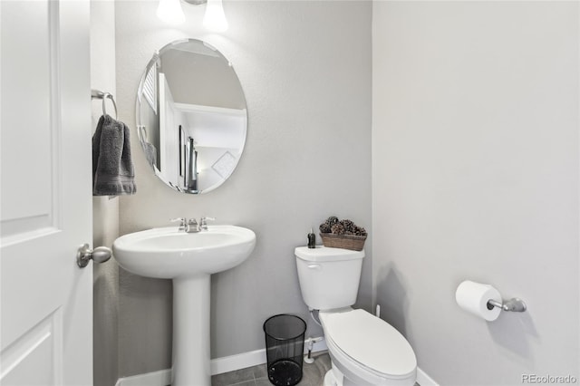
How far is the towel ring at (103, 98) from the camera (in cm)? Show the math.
Edges: (94, 89), (116, 119)
Physical span ≈ 13.2 cm
Span in the image = √((116 − 94)² + (119 − 89)²) = 37 px
Focal length ≈ 280 px
Depth = focal length × physical span / span in the image = 280 × 13.2 / 37 = 99.9 cm
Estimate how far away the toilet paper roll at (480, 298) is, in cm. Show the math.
Edges: (456, 288), (501, 311)
Physical span ≈ 19.6 cm
Span in the image = √((501 − 456)² + (311 − 288)²) = 51 px
Depth = focal length × physical span / span in the image = 280 × 19.6 / 51 = 107.6 cm
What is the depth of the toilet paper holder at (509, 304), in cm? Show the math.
Edges: (486, 303), (526, 305)
Physical span ≈ 15.0 cm
Span in the image = √((526 − 486)² + (305 − 303)²) = 40 px
Depth = focal length × physical span / span in the image = 280 × 15.0 / 40 = 105.0 cm
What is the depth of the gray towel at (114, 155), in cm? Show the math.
Edges: (108, 114), (109, 196)
Physical span ≈ 29.2 cm
Span in the image = √((109 − 108)² + (196 − 114)²) = 82 px
Depth = focal length × physical span / span in the image = 280 × 29.2 / 82 = 99.7 cm
